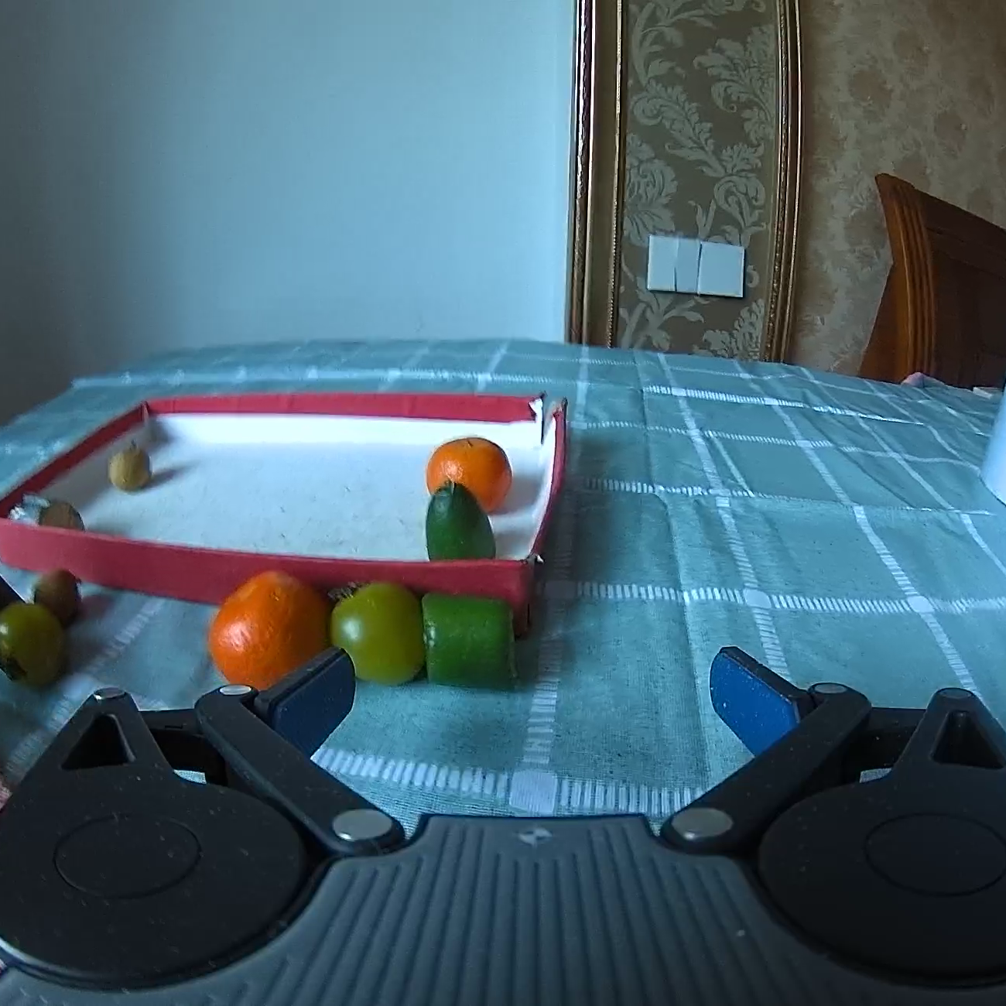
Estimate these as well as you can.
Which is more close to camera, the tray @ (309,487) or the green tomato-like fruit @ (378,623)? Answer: Going with the green tomato-like fruit.
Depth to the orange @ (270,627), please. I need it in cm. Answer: Roughly 17.2 cm from the viewpoint.
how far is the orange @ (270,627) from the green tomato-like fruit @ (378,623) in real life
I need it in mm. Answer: I'd say 36 mm.
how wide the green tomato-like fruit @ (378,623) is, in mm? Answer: The green tomato-like fruit @ (378,623): about 31 mm.
